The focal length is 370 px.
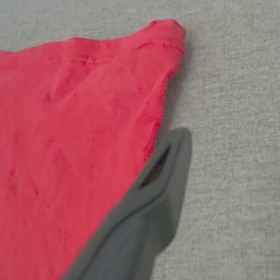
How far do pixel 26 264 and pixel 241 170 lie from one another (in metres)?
0.12

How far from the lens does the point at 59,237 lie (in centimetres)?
21.7

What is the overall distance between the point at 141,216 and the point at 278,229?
99 mm

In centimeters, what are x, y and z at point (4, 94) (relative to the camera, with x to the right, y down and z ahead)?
(-8.8, -3.1, 28.5)

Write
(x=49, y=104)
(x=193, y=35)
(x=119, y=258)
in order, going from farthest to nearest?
(x=49, y=104)
(x=193, y=35)
(x=119, y=258)

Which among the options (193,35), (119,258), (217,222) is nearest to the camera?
(119,258)

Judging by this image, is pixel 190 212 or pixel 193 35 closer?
pixel 190 212

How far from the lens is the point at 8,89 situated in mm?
286

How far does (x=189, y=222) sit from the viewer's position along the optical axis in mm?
181

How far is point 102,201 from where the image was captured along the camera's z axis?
209 mm

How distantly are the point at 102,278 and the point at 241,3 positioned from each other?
0.620 ft

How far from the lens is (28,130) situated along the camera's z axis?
0.26m

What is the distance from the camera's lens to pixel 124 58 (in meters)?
0.23

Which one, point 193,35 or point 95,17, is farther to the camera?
point 95,17

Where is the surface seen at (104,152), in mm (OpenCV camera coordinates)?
(-18, 6, 220)

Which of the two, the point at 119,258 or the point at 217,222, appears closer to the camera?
the point at 119,258

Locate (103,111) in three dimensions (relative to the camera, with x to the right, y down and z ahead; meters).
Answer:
(-0.020, -0.017, 0.232)

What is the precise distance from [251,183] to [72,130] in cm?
11.6

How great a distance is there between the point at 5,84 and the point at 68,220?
12.1 centimetres

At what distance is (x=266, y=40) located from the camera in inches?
7.62

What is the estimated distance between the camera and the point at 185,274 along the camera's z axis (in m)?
0.17

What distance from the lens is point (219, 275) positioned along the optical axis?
0.17 metres
